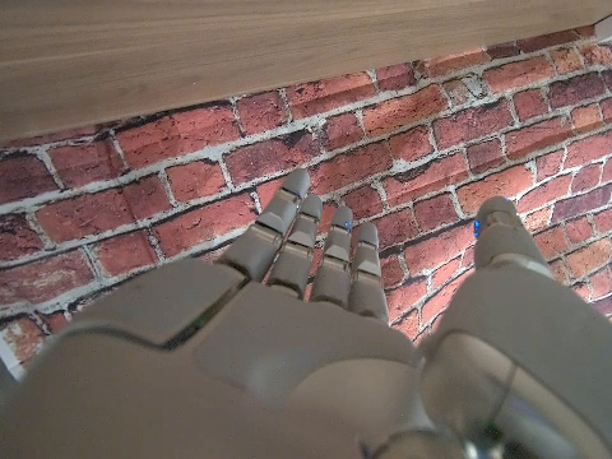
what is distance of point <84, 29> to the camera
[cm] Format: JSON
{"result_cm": 29.5}

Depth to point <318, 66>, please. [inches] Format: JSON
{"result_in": 18.9}

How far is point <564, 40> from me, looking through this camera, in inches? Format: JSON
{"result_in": 23.9}

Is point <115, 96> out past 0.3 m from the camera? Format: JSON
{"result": true}

